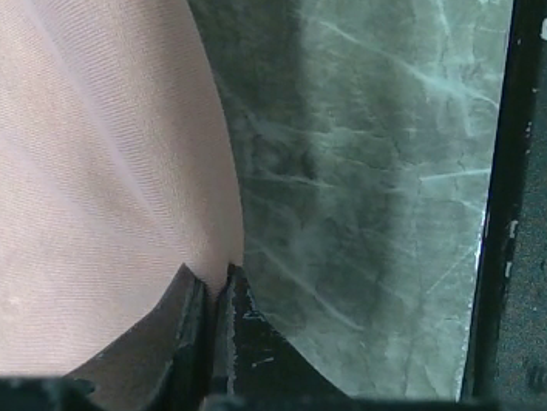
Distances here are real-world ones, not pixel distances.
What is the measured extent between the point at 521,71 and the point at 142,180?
0.106 metres

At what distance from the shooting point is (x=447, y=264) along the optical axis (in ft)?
0.563

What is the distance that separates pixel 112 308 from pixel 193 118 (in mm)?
66

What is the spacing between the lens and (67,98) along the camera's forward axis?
0.172 m

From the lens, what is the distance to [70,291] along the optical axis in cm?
18.6

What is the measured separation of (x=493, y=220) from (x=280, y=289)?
0.209 feet

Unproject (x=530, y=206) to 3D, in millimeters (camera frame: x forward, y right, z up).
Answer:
(164, 68, 0)

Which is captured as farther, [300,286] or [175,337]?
[300,286]

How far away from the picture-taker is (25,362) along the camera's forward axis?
195mm

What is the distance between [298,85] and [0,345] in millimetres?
129

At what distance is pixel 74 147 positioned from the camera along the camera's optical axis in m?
0.175

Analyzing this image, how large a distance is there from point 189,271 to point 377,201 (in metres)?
0.064

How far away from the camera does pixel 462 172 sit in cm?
16.8

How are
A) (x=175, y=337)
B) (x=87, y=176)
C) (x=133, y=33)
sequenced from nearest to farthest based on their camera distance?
(x=175, y=337), (x=133, y=33), (x=87, y=176)

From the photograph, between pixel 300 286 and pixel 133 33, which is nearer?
pixel 133 33

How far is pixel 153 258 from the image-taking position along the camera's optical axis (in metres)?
0.176

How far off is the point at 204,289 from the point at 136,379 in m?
0.046

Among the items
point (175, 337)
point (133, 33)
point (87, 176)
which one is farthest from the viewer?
point (87, 176)

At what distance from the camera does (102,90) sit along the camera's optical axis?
0.542 feet

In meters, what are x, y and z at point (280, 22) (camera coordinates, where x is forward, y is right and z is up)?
(0.174, 0.002, 0.053)

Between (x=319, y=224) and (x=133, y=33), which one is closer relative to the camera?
(x=133, y=33)

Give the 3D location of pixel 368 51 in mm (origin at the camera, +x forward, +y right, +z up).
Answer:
(170, 26, 43)

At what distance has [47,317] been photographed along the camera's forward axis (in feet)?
0.622
